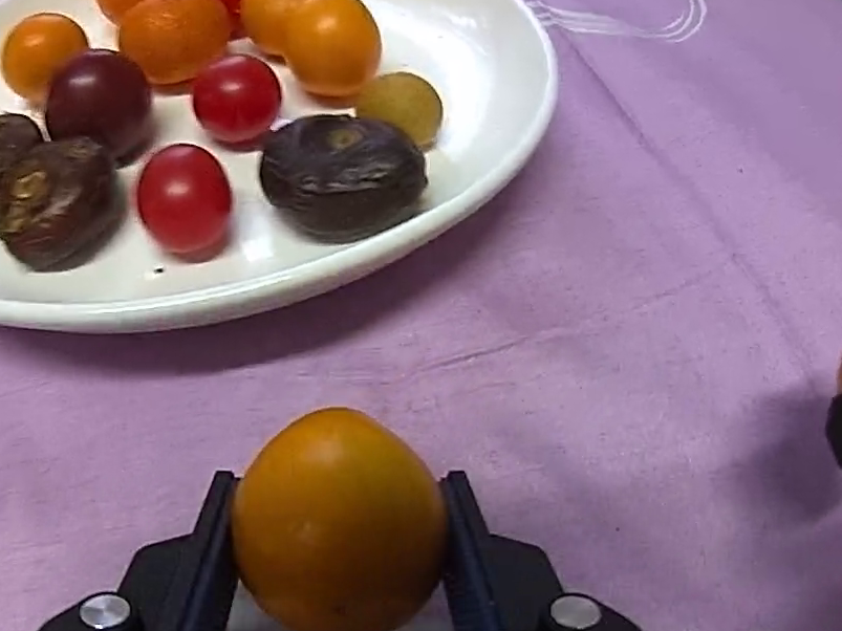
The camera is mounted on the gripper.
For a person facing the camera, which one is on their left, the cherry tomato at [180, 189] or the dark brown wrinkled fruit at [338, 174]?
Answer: the dark brown wrinkled fruit
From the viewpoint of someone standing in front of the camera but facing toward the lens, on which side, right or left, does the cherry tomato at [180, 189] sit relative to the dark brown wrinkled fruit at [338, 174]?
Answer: right
